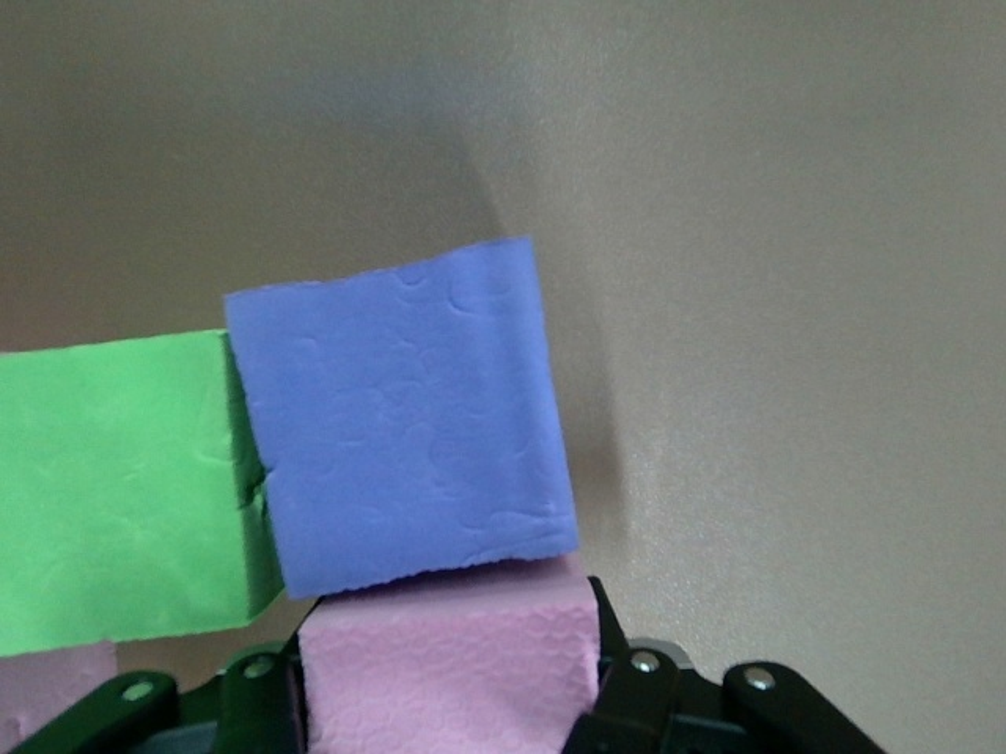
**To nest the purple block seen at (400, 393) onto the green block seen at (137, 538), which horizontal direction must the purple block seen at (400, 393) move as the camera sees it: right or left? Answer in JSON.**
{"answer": "left"}

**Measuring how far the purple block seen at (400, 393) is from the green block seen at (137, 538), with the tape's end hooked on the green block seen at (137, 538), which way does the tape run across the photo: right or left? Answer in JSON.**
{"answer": "right"}

